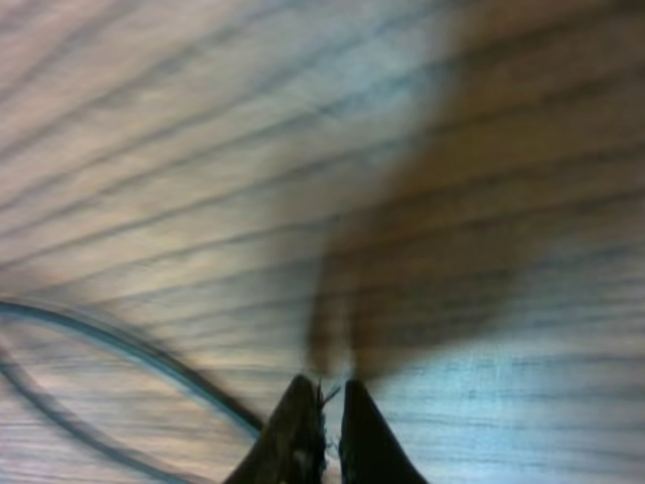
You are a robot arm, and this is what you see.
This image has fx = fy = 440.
<question>which is deeper the surface at (126, 393) or the surface at (40, 187)</question>
<answer>It's the surface at (126, 393).</answer>
<question>What's the distance to the surface at (534, 182) from the camera position?</question>
<answer>Maybe 69 millimetres.</answer>
<question>Is the surface at (258, 360) more than 60 millimetres from where the picture was taken? True or false?</question>
<answer>true</answer>
